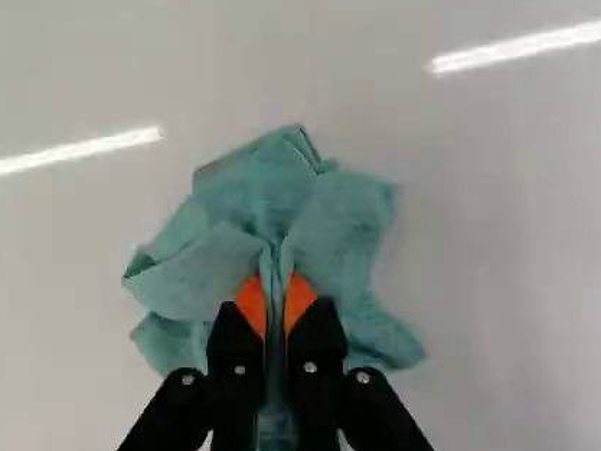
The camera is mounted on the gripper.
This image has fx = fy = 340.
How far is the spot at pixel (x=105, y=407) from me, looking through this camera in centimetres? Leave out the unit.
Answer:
22.3
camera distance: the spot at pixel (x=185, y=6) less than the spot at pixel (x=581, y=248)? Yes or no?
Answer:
No.
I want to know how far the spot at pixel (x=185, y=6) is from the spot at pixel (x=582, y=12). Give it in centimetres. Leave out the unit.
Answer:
24.4
